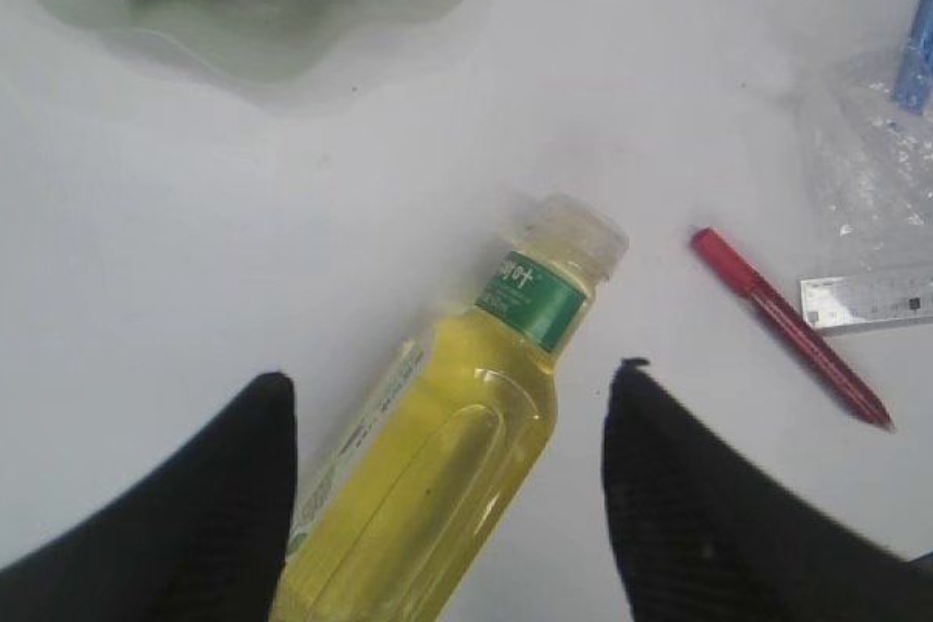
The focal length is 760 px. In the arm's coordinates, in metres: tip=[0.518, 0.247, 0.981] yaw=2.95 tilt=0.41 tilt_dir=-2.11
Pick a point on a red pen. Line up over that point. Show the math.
Red pen: pixel (710, 245)
Going straight down, the gripper lands at: (371, 303)
Error right in the picture ≈ 0.155 m
Error up in the picture ≈ 0.027 m
Picture right, in the arm's axes = (cos(yaw), sin(yaw)) = (cos(2.95), sin(2.95)) = (-0.982, 0.190)
Picture up, in the arm's axes = (-sin(yaw), cos(yaw)) = (-0.190, -0.982)
Move = error right * picture right + error up * picture up = 0.155 * (-0.982, 0.190) + 0.027 * (-0.190, -0.982) = (-0.157, 0.003) m
Target = tip + move = (0.518, 0.247) + (-0.157, 0.003) = (0.361, 0.250) m
Length of the move = sqrt((-0.157)^2 + 0.003^2) = 0.157 m
Lined up already (within 0.02 m)? 0.157 >= 0.02, so no
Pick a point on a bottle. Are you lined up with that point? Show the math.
Bottle: pixel (400, 509)
Going straight down, the gripper lands at: (371, 303)
Error right in the picture ≈ 0.008 m
Error up in the picture ≈ -0.071 m
Picture right, in the arm's axes = (cos(yaw), sin(yaw)) = (cos(2.95), sin(2.95)) = (-0.982, 0.190)
Picture up, in the arm's axes = (-sin(yaw), cos(yaw)) = (-0.190, -0.982)
Move = error right * picture right + error up * picture up = 0.008 * (-0.982, 0.190) + (-0.071) * (-0.190, -0.982) = (0.006, 0.071) m
Target = tip + move = (0.518, 0.247) + (0.006, 0.071) = (0.524, 0.318) m
Length of the move = sqrt(0.006^2 + 0.071^2) = 0.071 m
Lined up (within 0.02 m)? 0.071 >= 0.02, so no
